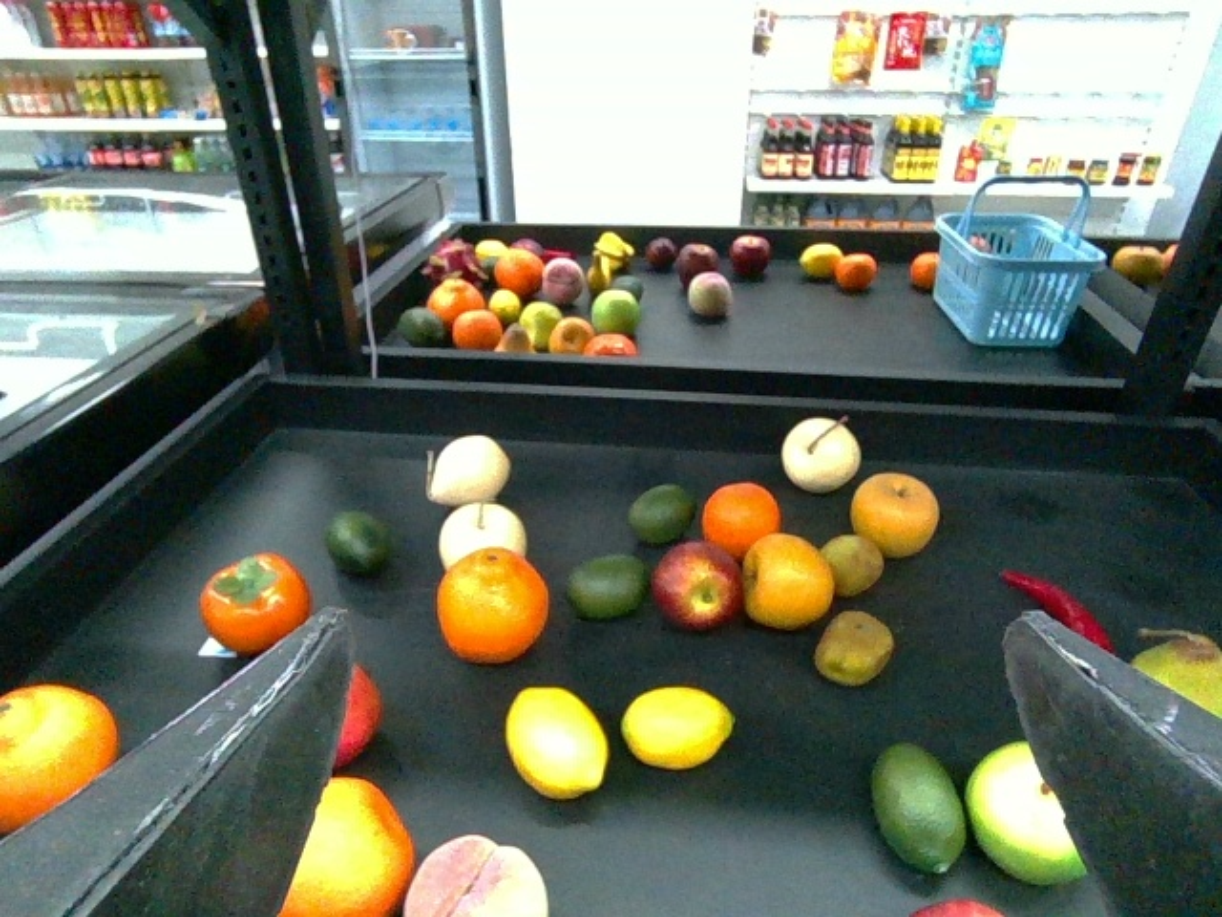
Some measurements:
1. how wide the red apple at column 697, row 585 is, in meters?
0.080m.
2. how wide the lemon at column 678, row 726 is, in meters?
0.083m.
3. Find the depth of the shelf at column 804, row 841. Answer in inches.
20.7in.
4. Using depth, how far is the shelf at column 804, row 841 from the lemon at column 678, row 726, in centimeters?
11.4cm.
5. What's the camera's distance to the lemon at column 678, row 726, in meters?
0.558m.
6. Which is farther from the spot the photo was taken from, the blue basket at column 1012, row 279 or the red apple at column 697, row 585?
The blue basket.
